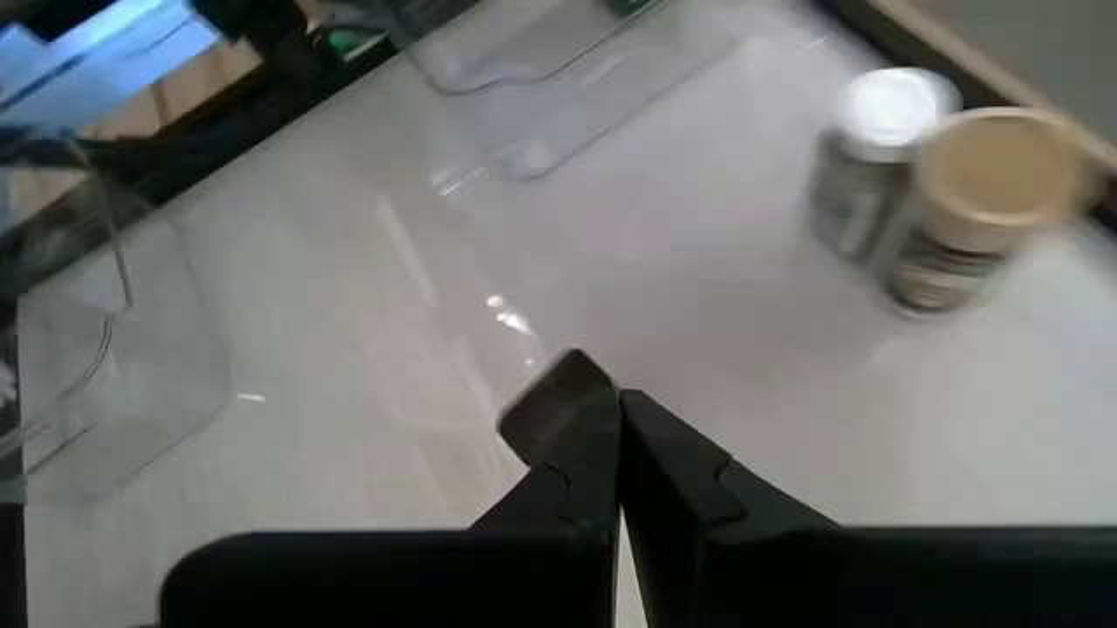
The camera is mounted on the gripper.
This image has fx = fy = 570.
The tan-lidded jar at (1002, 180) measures 57 mm across.
